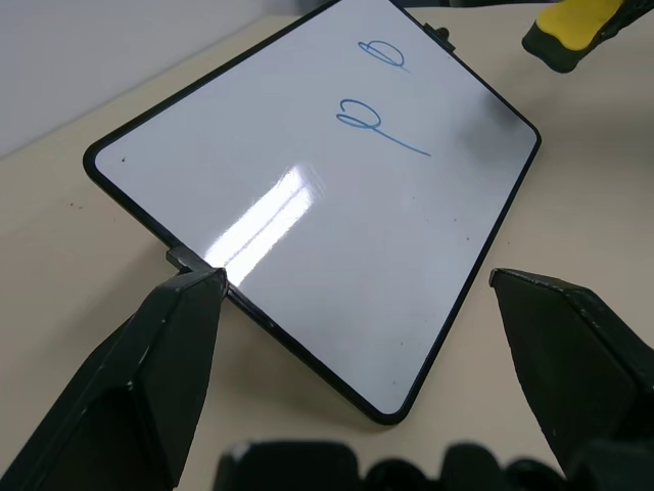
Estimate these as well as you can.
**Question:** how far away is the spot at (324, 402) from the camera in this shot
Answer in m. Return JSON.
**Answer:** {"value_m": 0.215}

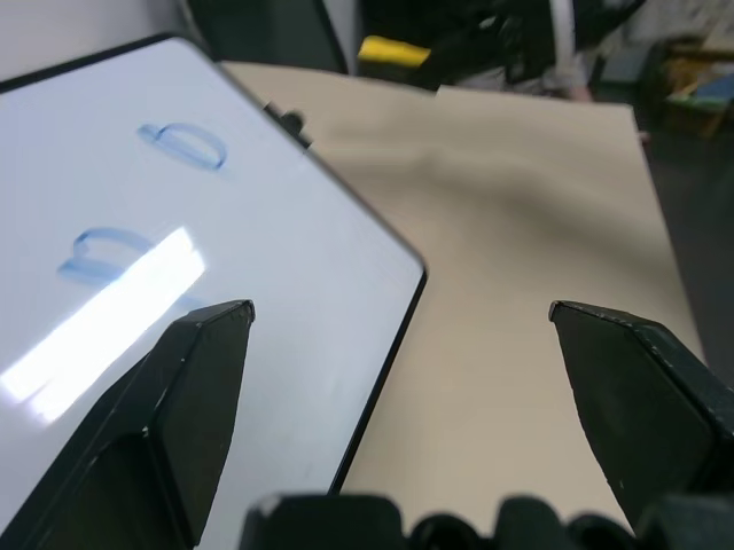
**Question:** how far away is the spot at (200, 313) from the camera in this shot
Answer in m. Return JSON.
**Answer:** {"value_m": 0.088}

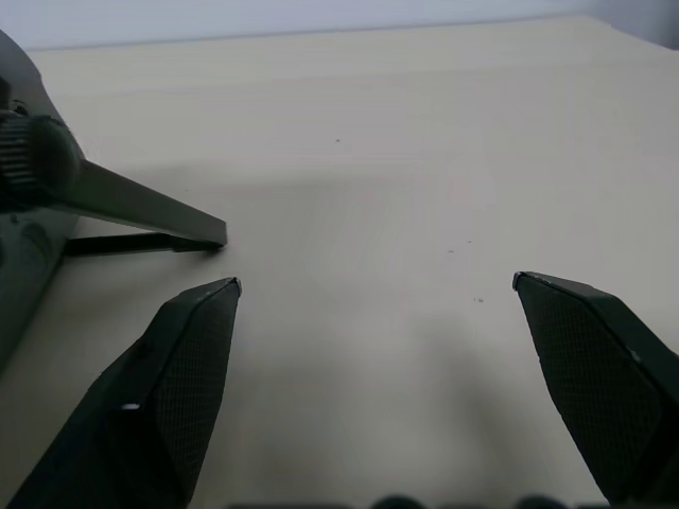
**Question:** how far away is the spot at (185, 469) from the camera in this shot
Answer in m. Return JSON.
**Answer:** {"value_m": 0.068}

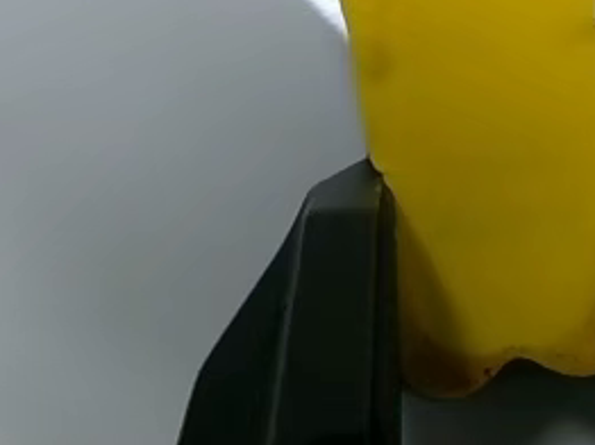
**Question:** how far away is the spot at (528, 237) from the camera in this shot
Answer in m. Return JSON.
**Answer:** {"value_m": 0.087}

